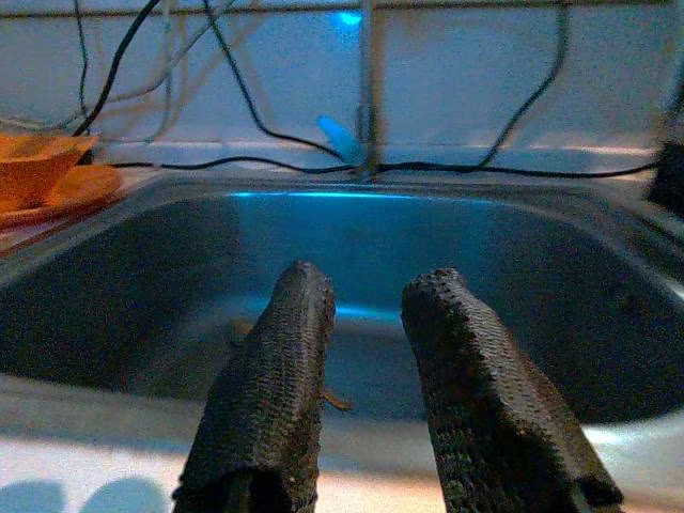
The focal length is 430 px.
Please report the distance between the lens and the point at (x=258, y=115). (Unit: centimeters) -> Around 53.4 cm
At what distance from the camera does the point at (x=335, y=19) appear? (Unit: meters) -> Around 0.469 m
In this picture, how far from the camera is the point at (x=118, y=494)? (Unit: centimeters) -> Around 14.2 cm
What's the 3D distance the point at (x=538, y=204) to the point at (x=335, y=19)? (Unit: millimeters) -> Around 294 mm
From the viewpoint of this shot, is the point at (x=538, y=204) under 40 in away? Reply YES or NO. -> YES
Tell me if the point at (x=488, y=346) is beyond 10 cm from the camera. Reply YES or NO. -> NO
